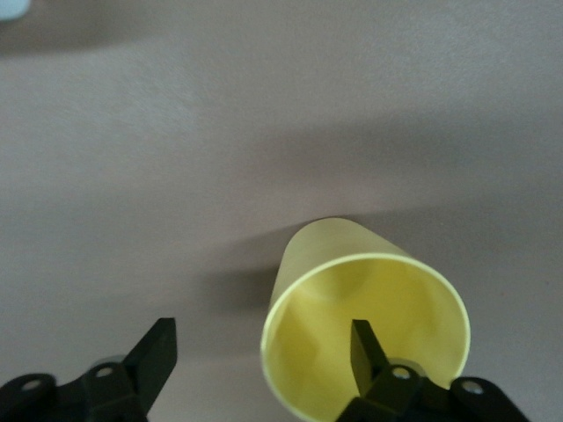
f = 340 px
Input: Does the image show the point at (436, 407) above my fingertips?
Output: No.
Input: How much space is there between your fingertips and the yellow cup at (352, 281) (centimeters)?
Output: 6.9 cm.
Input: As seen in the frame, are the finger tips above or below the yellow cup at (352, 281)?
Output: Below.
